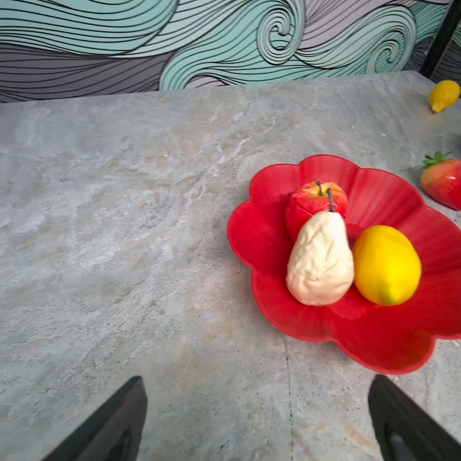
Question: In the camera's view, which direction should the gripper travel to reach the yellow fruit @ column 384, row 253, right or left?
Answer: Right

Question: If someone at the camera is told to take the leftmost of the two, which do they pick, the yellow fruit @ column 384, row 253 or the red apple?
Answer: The red apple

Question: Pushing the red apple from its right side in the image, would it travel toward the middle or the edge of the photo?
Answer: The middle

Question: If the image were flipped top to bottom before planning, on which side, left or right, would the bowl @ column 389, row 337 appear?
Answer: Right

